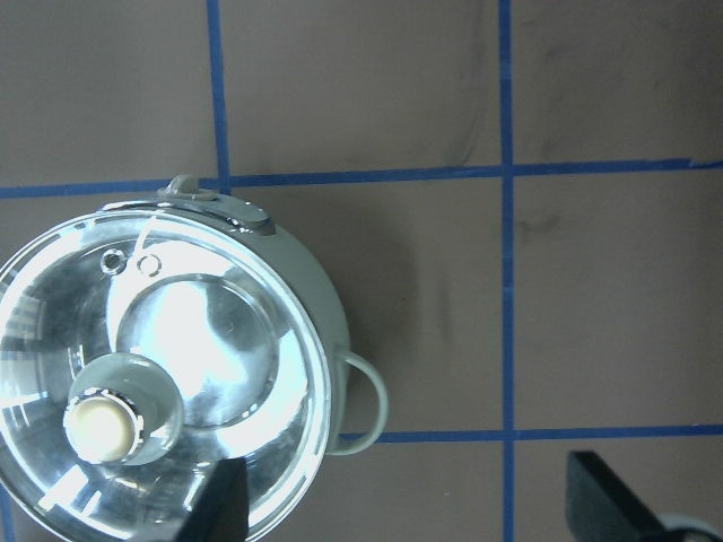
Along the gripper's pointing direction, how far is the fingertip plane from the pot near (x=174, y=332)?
243 mm
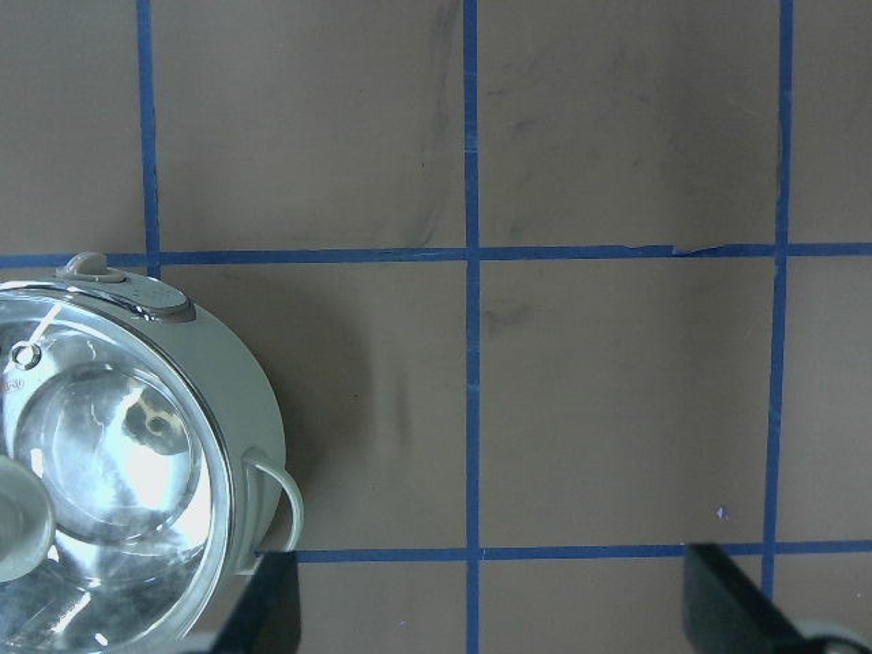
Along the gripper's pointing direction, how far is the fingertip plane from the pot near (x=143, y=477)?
273 mm
